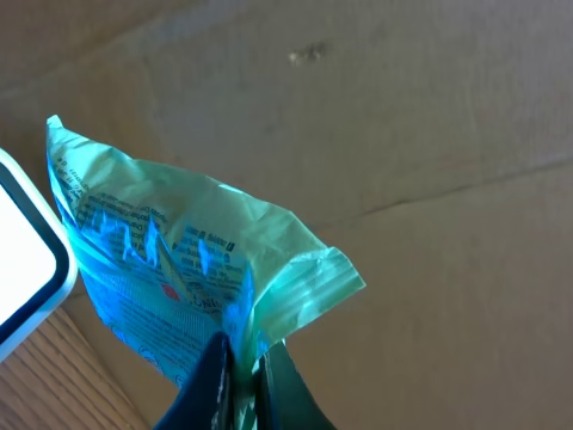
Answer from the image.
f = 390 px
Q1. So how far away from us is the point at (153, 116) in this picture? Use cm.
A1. 22.6

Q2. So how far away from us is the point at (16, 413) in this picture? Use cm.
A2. 21.6

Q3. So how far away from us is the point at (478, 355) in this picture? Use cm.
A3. 29.1

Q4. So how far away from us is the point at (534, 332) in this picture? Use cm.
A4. 27.8

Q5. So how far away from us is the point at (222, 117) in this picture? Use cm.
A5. 22.5

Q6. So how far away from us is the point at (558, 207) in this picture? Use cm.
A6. 23.7

